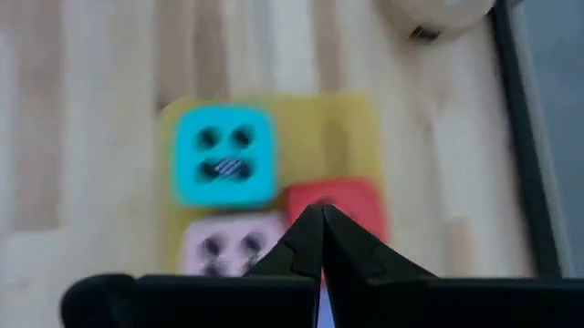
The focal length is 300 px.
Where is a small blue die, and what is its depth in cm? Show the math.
Pixel: (224, 178)
Edges: (224, 104), (224, 207)
Apparent span = 207 - 104 = 103 px
Physical span ≈ 8.1 cm
Distance from the camera = focal length · physical span / apparent span = 300 · 8.1 / 103 = 23.6 cm
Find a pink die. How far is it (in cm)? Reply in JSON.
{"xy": [228, 240], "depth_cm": 22.0}
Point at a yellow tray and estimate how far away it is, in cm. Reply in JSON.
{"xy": [327, 128], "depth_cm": 32.7}
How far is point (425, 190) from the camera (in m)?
0.330
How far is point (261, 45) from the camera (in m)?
0.332
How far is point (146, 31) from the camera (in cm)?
31.9
